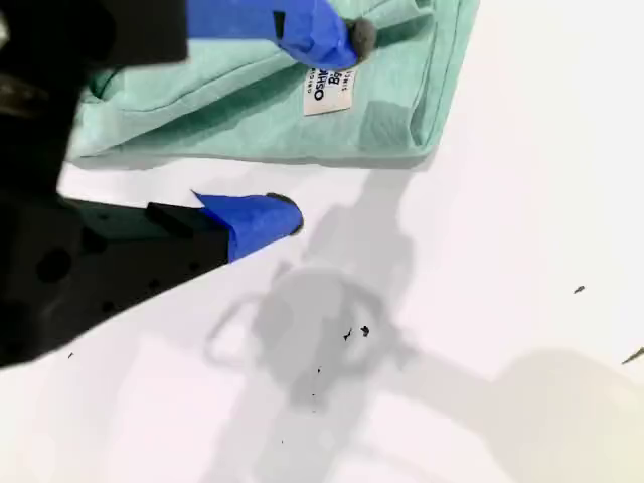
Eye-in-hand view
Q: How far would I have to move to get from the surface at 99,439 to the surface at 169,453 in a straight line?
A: around 5.5 cm
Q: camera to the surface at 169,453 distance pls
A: around 19.3 cm
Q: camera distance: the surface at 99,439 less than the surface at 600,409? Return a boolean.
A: false
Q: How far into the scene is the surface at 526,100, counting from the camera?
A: around 12.0 cm
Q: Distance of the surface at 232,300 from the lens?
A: around 17.6 cm
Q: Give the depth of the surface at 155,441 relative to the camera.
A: around 19.8 cm
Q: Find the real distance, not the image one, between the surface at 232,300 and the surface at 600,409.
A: around 12.8 cm
